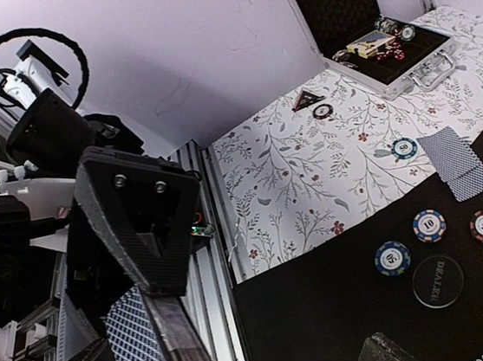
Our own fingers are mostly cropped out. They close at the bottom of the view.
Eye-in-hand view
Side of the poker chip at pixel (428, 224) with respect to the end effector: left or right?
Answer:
Right
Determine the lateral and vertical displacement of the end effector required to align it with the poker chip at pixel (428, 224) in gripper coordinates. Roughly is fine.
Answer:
Right by 23 cm, then down by 6 cm
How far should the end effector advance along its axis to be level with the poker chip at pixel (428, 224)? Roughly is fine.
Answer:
Roughly 20 cm
